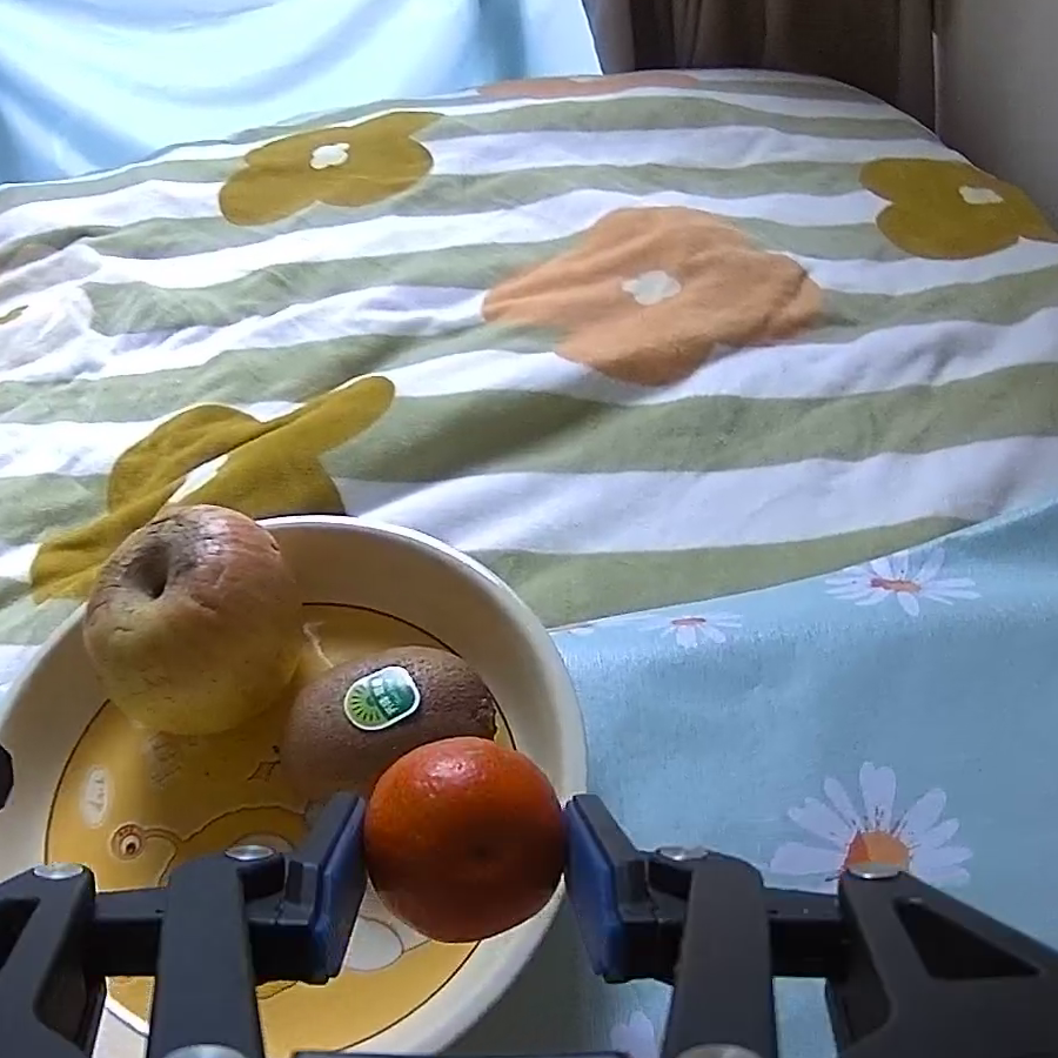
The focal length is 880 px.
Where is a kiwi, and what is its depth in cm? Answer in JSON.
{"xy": [390, 703], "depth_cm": 24.2}
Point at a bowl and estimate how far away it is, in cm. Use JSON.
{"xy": [116, 798], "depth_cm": 27.7}
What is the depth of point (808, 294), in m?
0.67
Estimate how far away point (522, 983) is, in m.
0.23
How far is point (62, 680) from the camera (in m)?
0.29
